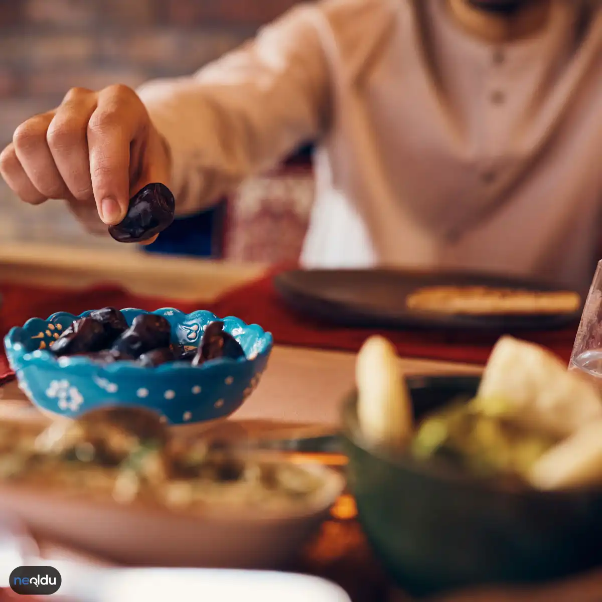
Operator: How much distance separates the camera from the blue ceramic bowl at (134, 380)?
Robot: About 49.9 centimeters from the camera.
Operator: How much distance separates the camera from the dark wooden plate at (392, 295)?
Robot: About 82.9 centimeters from the camera.
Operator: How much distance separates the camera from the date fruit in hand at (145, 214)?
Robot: About 61.4 centimeters from the camera.
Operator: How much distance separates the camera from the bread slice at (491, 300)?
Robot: About 78.2 centimeters from the camera.
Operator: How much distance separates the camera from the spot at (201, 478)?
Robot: About 44.4 centimeters from the camera.
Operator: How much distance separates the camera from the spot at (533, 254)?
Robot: About 116.6 centimeters from the camera.
